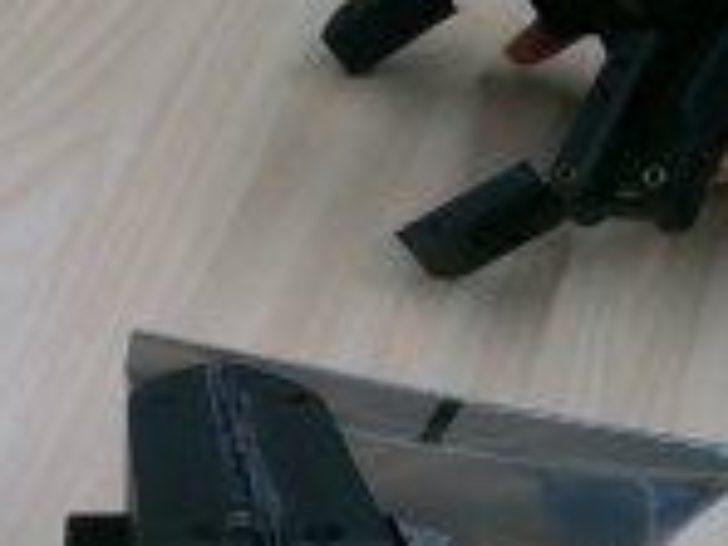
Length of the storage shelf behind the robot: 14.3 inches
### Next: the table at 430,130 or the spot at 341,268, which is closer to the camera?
the spot at 341,268

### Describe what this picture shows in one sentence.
Black mechanical gripper parts are seen above a pale wood-grain surface, with a shiny silvery item near the bottom.

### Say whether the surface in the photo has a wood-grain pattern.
Yes, the surface has a wood-grain pattern.

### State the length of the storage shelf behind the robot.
14.3 inches

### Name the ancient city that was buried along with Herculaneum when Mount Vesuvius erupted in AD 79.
Pompeii

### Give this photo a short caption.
Robot gripper parts over a pale tabletop

